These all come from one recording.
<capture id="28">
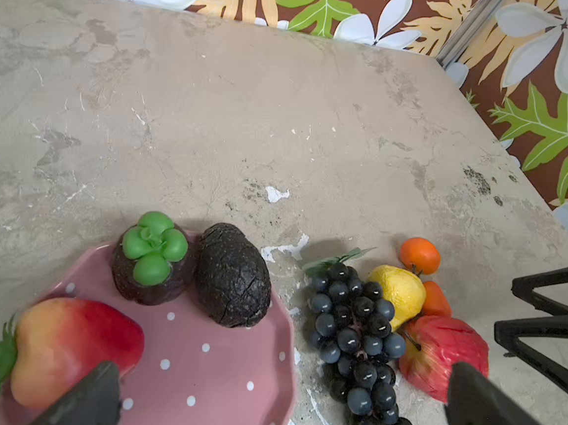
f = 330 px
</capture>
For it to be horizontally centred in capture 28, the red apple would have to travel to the right.
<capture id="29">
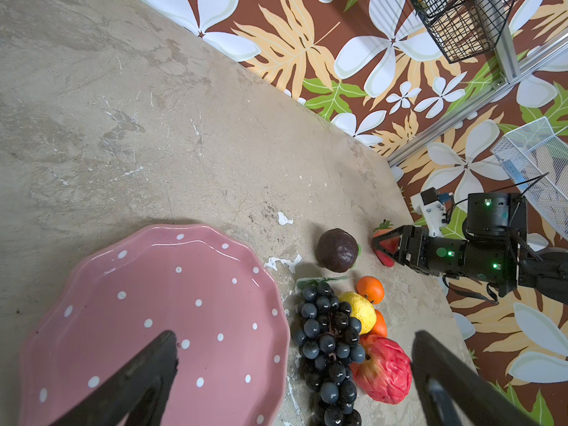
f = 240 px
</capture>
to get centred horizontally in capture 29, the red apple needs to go left.
